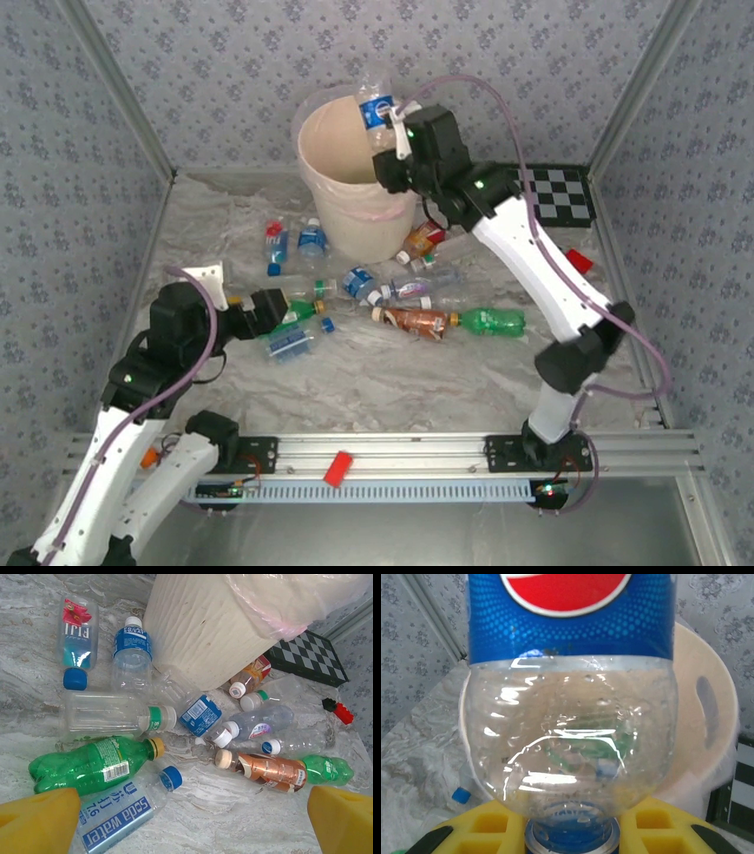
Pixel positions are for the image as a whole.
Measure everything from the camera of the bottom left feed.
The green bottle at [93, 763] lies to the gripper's left.
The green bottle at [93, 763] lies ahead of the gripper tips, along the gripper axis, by 5.5 inches.
